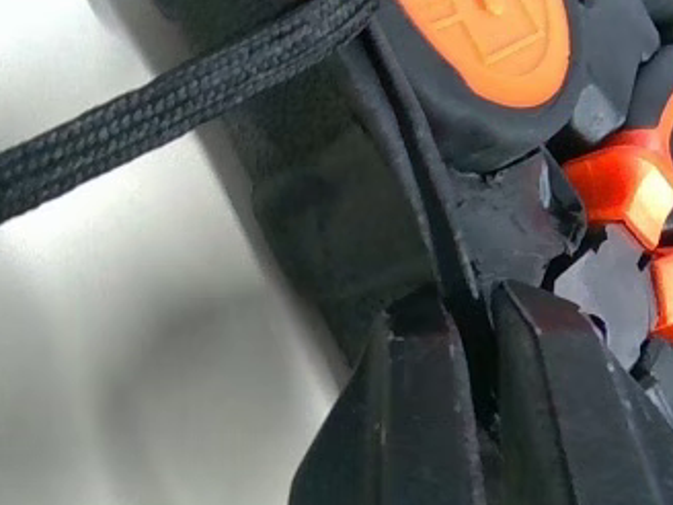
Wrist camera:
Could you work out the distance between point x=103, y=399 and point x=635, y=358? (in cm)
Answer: approx. 9.2 centimeters
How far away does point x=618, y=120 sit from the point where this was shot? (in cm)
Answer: approx. 16.2 centimeters
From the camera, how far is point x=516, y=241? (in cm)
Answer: approx. 12.3 centimeters
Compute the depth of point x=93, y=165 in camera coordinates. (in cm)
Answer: approx. 8.3 centimeters
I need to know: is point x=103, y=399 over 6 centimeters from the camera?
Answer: yes
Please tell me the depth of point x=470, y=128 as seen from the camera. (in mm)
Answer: approx. 113 millimeters
